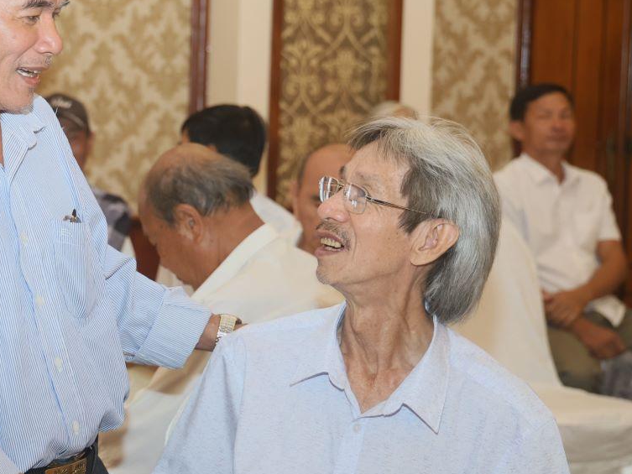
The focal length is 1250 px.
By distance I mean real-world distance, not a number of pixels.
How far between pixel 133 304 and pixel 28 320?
1.45 ft

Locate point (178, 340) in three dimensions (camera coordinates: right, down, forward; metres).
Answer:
(-0.27, 0.21, 2.47)

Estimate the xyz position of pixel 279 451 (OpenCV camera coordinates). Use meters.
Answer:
(-0.06, 0.34, 1.96)

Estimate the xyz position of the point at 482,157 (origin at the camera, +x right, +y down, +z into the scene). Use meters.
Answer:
(0.28, -0.14, 2.18)

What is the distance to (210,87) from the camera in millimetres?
6457

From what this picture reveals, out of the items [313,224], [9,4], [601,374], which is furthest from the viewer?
[601,374]

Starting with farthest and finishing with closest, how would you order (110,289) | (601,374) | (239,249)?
(601,374) > (239,249) > (110,289)

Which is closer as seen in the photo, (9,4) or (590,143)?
(9,4)

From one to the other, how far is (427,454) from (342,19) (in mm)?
4594

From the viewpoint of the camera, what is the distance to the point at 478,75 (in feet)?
23.6

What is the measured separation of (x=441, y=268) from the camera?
2.12 metres

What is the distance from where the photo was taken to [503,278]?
14.5 feet

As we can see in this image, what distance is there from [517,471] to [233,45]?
4.45 metres

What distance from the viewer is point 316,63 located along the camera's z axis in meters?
6.24

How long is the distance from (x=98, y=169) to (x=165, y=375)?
10.6 feet

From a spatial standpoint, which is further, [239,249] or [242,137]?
[242,137]

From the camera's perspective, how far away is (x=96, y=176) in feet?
21.0

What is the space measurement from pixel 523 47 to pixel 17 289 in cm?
565

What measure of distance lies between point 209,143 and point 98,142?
2105mm

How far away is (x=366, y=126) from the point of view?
2178 mm

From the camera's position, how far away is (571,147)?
25.0ft

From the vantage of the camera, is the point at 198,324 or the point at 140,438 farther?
the point at 140,438

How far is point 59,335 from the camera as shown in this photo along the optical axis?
2033 millimetres
